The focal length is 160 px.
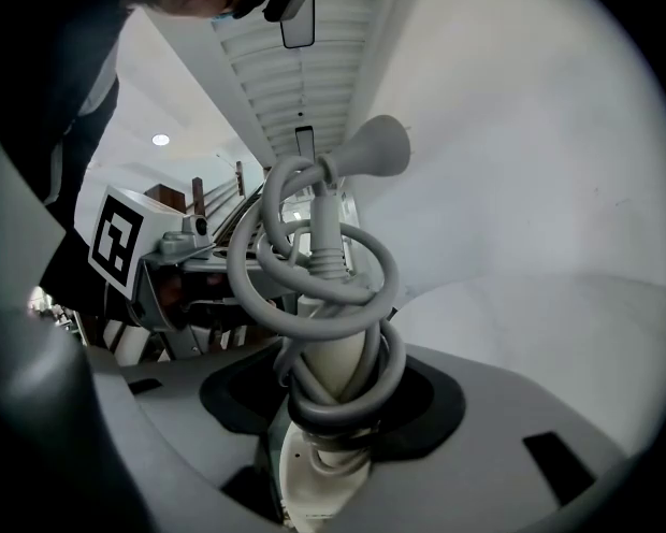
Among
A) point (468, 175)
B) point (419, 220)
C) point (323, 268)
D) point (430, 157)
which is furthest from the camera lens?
point (419, 220)

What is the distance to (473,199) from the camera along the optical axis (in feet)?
1.854

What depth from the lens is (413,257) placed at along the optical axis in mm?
1284

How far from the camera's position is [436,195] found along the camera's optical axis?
31.97 inches

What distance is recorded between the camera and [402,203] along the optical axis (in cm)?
122.5

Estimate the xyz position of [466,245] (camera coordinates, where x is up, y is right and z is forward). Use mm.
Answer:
(105, 682, 687)

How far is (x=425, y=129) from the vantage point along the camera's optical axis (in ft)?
2.211

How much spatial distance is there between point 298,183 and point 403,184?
131.9cm

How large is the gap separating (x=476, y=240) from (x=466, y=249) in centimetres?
9.2

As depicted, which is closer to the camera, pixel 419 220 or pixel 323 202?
pixel 323 202

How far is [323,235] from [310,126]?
8.080ft

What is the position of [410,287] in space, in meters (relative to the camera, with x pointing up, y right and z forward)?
(-0.200, 0.733, 1.439)

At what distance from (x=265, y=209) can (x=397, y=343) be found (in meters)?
0.097

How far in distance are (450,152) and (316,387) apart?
99.7 centimetres

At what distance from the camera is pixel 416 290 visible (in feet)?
4.430

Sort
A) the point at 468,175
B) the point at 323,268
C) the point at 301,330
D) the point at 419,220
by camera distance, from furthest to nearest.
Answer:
the point at 419,220
the point at 468,175
the point at 323,268
the point at 301,330

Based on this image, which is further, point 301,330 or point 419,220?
point 419,220

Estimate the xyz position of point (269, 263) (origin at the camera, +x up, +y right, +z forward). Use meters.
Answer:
(0.001, -0.031, 0.075)

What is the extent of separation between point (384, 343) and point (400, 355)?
0.042 feet

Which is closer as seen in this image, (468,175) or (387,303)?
(387,303)

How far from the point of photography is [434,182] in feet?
2.587

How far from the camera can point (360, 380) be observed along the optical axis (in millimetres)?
78

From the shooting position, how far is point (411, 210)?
3.667ft
